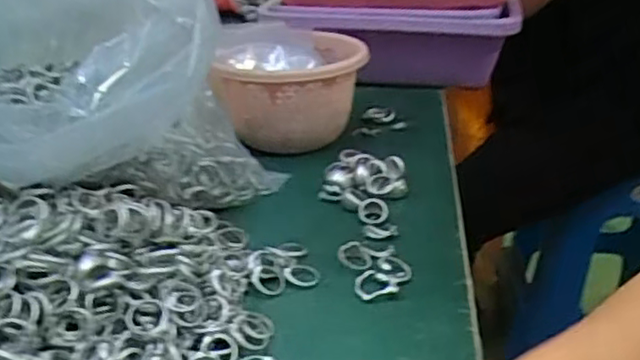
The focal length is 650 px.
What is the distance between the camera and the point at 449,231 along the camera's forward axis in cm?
47.1

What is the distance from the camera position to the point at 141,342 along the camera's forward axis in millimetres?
340

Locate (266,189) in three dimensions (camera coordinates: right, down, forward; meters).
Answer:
(-0.044, 0.008, 0.538)

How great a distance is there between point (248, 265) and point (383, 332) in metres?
0.097

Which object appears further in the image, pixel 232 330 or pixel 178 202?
pixel 178 202

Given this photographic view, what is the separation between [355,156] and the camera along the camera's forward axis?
545 millimetres

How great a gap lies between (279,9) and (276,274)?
0.392 m

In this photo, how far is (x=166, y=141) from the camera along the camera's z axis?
0.457m

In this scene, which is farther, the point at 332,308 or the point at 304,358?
the point at 332,308

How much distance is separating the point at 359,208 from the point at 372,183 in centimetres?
3.1

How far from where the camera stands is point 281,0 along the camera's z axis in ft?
2.519

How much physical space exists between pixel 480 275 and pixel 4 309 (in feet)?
3.775

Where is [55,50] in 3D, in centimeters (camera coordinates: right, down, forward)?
(-21.0, -10.3, 51.9)

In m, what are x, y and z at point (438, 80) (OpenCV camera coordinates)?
(0.134, -0.112, 0.735)

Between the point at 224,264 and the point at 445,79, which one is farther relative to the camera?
the point at 445,79

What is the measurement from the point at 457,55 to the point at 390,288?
385 millimetres

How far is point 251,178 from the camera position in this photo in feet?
1.739

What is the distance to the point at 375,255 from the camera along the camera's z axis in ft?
1.446

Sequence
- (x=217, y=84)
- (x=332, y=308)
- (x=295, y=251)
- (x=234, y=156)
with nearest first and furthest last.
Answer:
(x=332, y=308) → (x=295, y=251) → (x=234, y=156) → (x=217, y=84)

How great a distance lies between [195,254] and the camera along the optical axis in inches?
15.17

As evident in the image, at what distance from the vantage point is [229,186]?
0.509 m

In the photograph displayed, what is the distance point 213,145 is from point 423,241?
0.564ft

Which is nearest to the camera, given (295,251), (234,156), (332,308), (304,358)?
(304,358)
